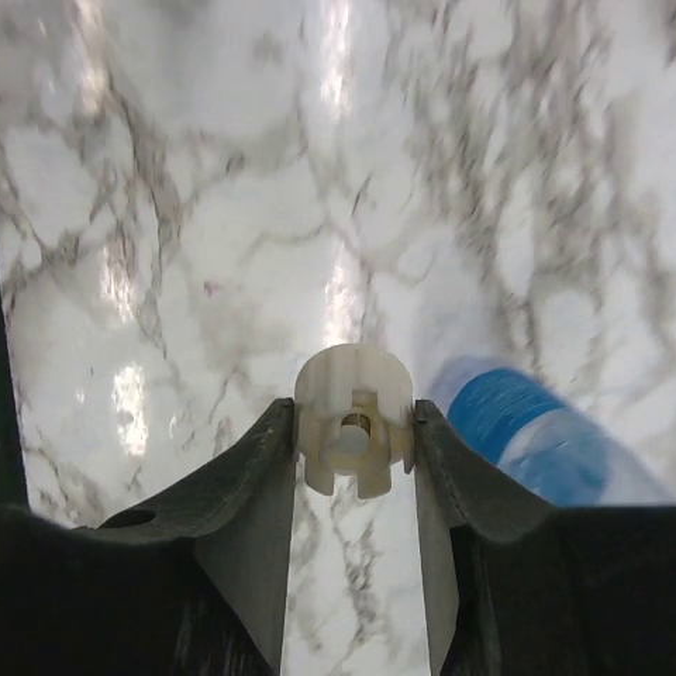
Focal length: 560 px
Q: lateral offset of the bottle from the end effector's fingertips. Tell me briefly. Maybe 6.8 centimeters right.
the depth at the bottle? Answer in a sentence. I'd estimate 27.4 centimeters.
